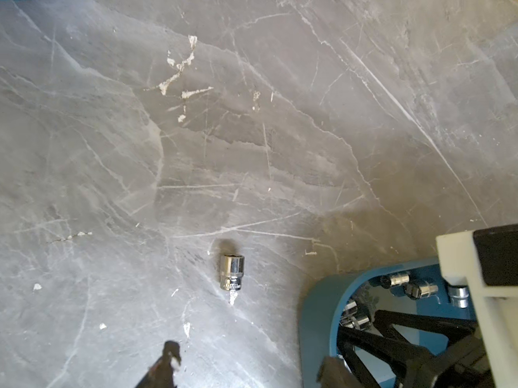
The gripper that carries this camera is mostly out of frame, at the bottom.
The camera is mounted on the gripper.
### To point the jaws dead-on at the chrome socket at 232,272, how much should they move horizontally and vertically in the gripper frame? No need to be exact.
1 centimetre left, then 4 centimetres down

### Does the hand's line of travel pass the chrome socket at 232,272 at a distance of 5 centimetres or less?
yes

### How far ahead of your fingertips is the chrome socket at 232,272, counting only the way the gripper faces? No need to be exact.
11 centimetres

